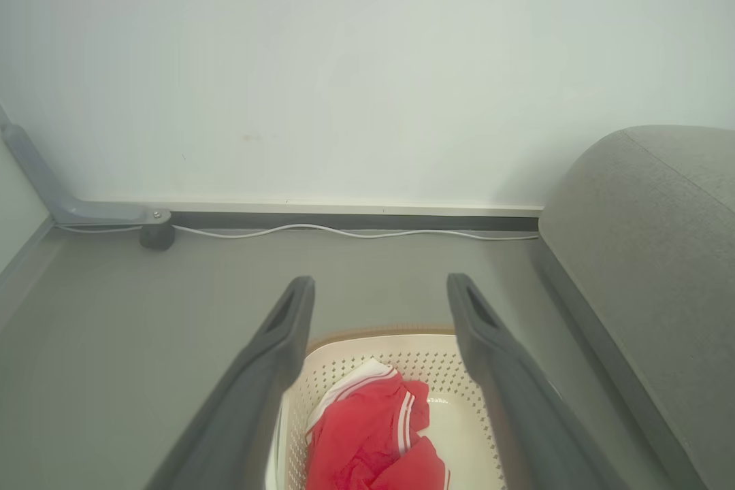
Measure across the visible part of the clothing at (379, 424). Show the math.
Physical span: about 16.8 cm
Edge pixels: (313, 424), (429, 424)
Apparent span = 429 - 313 = 116 px
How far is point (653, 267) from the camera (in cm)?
43.8
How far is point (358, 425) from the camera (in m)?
0.438
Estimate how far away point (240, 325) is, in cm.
58.5
